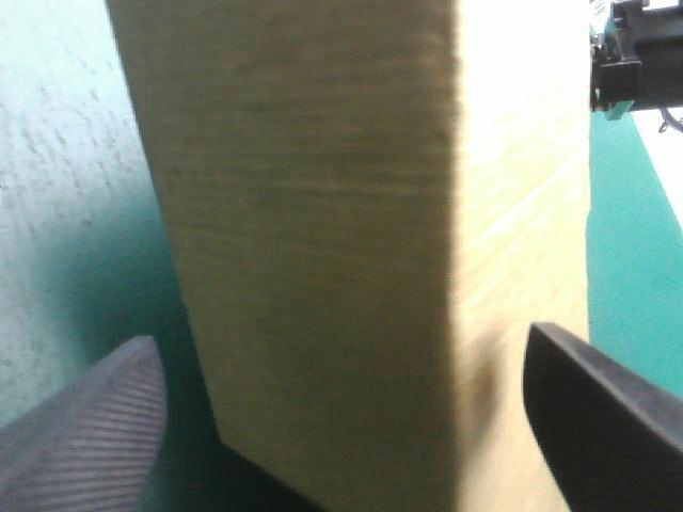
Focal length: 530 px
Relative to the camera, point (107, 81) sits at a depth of 332 millimeters.
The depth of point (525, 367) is 118 millimeters.
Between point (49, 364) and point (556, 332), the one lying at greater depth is point (49, 364).
